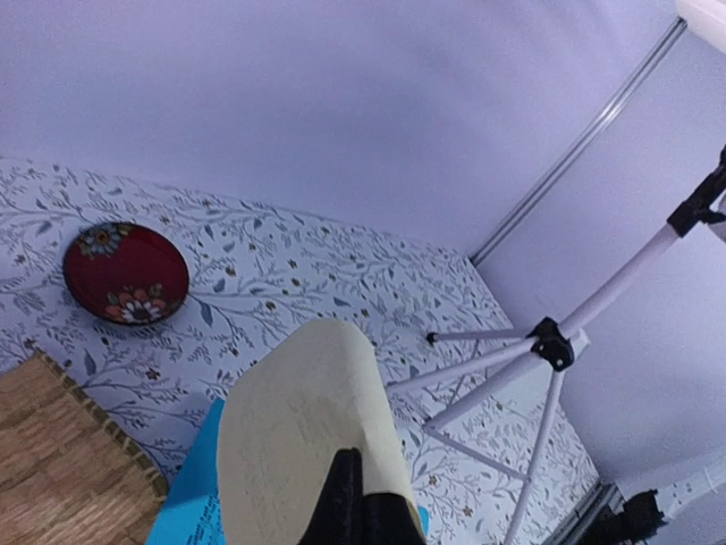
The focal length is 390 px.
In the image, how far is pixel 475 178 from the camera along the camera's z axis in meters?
0.85

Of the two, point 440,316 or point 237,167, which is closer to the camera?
point 237,167

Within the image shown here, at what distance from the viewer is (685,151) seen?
0.66m

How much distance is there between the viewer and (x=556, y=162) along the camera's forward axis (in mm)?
910

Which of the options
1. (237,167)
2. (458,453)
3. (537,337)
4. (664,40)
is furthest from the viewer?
(664,40)

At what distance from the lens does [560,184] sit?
0.93m

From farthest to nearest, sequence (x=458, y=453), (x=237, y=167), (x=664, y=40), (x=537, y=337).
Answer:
(x=664, y=40)
(x=237, y=167)
(x=458, y=453)
(x=537, y=337)

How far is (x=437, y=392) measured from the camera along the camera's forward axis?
1.953 feet

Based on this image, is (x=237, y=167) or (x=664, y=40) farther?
(x=664, y=40)

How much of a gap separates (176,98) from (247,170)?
181mm

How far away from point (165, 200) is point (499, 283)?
0.87 meters

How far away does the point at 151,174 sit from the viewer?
0.54 meters

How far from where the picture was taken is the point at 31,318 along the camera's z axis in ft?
0.99

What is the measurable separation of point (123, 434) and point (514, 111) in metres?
0.84

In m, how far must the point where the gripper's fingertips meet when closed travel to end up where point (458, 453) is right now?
0.51

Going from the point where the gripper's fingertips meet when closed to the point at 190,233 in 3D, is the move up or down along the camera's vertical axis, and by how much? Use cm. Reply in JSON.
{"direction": "up", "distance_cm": 10.2}

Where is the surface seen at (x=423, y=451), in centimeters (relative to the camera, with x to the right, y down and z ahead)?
(8.8, 25.4, 49.1)

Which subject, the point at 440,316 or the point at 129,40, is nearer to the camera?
the point at 129,40

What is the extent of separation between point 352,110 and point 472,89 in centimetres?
23.5

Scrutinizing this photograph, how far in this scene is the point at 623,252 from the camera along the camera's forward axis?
0.79 meters

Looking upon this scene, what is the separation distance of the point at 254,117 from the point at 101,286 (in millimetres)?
329

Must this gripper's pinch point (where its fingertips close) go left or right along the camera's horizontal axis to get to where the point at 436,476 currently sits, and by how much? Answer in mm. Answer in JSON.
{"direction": "right", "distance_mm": 103}

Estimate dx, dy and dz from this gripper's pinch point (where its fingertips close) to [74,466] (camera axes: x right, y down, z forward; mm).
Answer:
(-243, 117, 143)

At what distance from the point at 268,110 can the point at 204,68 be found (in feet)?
0.40

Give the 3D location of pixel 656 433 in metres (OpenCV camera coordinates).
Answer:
(0.685, 0.382, 0.656)

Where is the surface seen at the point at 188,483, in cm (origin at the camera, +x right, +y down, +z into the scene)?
(-14.7, 18.5, 27.6)

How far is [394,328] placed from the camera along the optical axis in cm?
64.7
